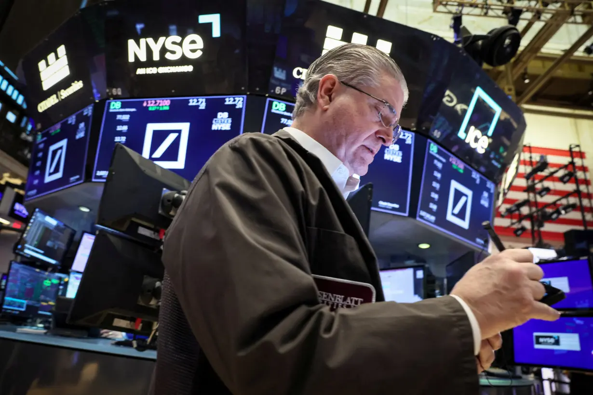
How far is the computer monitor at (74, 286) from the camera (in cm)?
455.9
